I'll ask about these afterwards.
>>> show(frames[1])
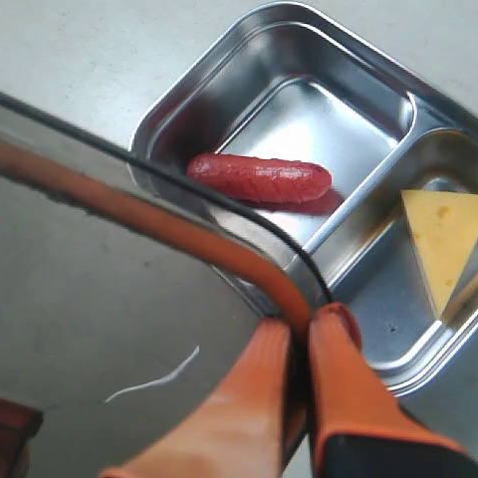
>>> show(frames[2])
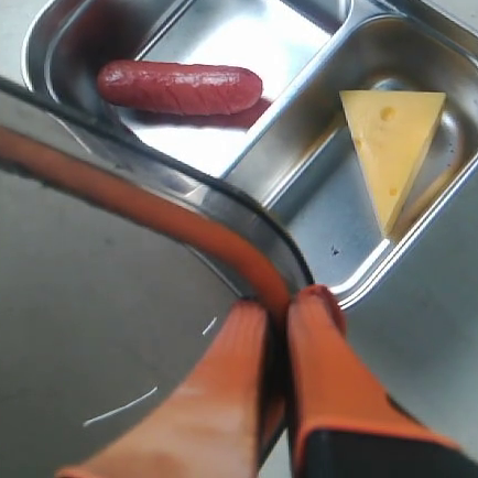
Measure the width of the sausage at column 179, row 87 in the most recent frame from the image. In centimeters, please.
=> 2.9
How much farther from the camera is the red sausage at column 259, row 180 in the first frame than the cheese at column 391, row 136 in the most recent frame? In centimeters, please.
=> 5.2
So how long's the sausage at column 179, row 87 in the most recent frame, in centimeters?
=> 9.4
